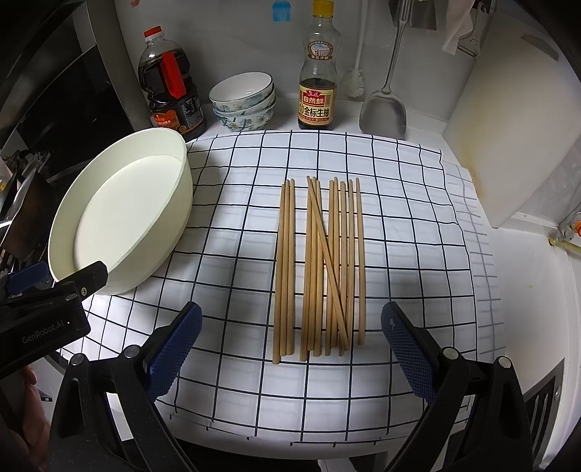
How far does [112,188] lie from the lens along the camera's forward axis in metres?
0.31

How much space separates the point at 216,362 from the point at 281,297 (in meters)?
0.11

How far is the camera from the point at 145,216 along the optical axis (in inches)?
10.84

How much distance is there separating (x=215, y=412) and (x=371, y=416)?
16.9 centimetres

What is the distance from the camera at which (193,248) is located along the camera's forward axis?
276 millimetres

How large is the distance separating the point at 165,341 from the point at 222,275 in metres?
0.19

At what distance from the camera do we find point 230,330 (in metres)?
0.23

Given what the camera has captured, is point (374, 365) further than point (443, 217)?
No

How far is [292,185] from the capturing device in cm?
31.8

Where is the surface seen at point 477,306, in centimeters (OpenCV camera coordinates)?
(26.6, 8.4, 23.0)

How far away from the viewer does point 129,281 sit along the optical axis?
0.707ft

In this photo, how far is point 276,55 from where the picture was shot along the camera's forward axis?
1.016 feet

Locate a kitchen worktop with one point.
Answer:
(537, 290)

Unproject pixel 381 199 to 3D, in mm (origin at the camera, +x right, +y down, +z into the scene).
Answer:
(134, -71, 310)

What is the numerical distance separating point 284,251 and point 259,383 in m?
0.16

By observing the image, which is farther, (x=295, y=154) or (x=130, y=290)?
(x=295, y=154)

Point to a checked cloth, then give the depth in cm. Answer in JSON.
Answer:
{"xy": [235, 232], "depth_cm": 28.7}

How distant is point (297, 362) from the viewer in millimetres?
215

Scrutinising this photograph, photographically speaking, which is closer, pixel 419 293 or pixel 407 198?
pixel 419 293
